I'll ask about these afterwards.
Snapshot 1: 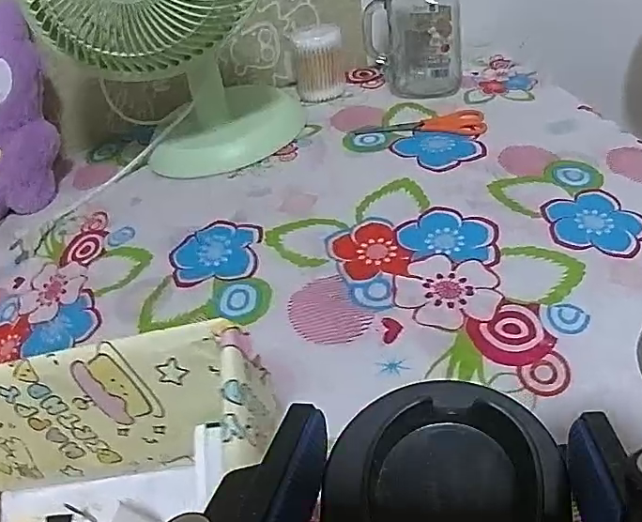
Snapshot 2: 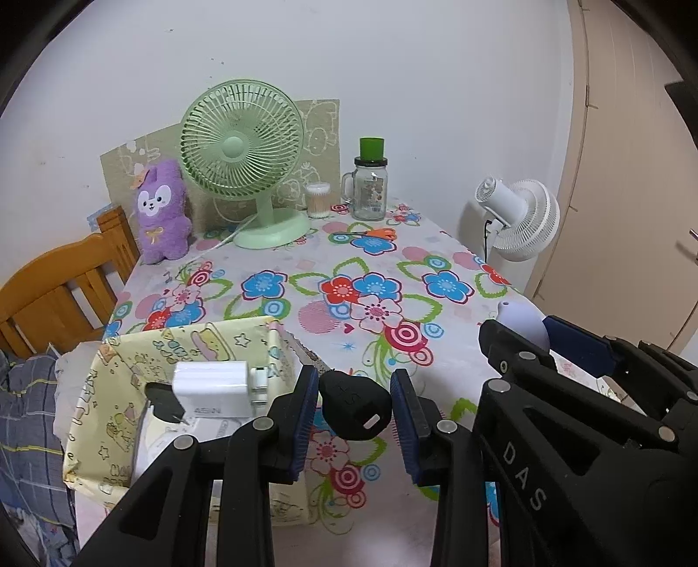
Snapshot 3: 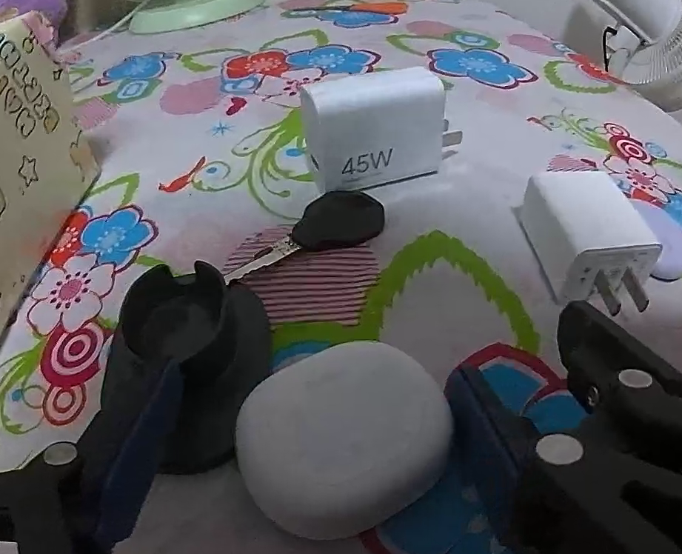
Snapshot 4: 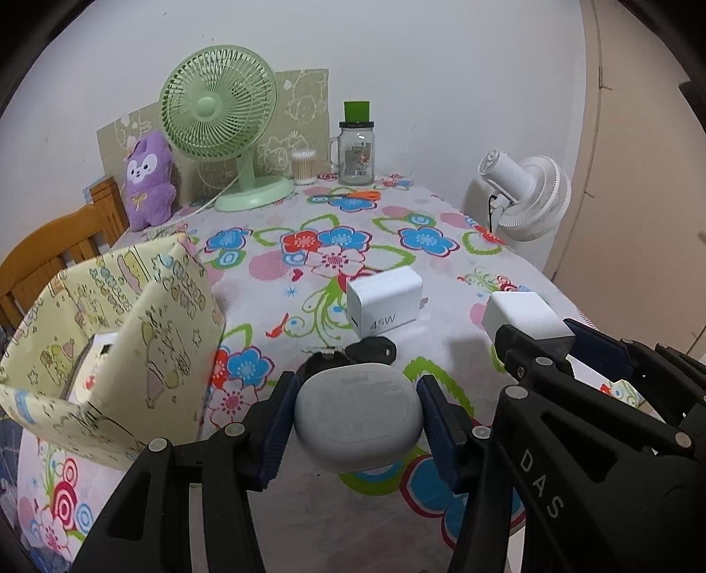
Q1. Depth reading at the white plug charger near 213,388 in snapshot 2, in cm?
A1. 15.8 cm.

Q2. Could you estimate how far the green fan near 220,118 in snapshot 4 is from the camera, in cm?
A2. 30.5 cm.

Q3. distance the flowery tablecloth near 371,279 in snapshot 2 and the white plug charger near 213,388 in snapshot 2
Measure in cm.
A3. 30.0 cm.

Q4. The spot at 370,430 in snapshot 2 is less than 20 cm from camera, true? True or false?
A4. True.

